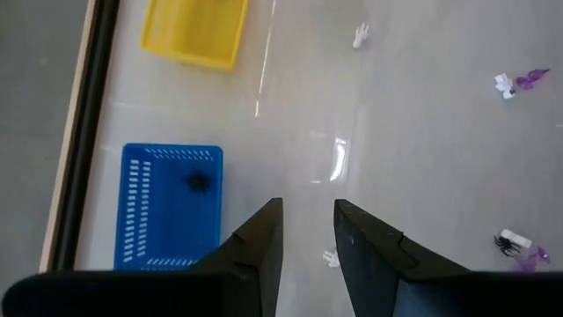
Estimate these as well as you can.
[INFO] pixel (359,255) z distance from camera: 8.0 centimeters
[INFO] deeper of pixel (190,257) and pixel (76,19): pixel (76,19)
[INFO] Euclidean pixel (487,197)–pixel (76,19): 160.6 centimeters
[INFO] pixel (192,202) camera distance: 36.9 centimeters
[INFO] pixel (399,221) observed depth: 37.7 centimeters
